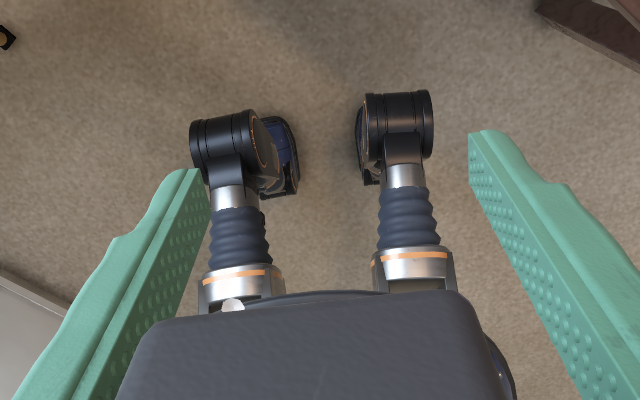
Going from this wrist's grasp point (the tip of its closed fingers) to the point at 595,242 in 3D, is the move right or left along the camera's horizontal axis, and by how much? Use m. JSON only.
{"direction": "right", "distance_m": 0.048}

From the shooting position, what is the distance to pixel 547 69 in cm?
125.3

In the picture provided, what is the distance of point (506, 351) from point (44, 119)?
1.441 m

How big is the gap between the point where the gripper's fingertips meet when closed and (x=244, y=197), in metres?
0.687

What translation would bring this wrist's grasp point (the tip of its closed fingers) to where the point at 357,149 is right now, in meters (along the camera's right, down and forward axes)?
(0.087, -0.116, 1.164)

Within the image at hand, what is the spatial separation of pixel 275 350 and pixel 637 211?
1.617 m

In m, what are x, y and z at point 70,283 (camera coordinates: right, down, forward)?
(-0.710, 0.237, 1.550)

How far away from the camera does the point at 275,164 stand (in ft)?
3.339

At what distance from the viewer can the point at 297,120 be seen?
4.314ft

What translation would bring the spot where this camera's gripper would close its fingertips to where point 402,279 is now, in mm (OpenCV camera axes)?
(110, 119, 592)

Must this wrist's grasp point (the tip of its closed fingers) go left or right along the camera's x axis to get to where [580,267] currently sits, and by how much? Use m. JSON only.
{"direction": "right", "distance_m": 0.043}

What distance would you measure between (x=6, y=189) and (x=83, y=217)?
200 mm

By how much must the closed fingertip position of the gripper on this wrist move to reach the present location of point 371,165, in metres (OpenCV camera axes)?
(0.087, -0.054, 0.803)

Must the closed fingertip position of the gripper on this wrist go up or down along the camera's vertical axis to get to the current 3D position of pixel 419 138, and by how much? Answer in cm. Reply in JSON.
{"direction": "up", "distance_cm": 8.7}

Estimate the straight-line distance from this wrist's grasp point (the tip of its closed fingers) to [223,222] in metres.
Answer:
0.674

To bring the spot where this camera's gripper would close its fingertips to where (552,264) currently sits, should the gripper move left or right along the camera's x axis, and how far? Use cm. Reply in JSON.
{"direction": "right", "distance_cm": 3.9}

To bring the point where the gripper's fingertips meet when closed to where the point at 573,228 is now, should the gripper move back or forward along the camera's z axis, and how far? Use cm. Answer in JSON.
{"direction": "back", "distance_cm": 5.9}

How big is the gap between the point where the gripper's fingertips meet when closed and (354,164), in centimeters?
120.7

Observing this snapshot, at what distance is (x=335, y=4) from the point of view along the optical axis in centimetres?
118.8

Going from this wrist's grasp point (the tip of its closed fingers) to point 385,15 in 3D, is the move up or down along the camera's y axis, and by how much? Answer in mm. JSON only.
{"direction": "up", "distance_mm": 398}
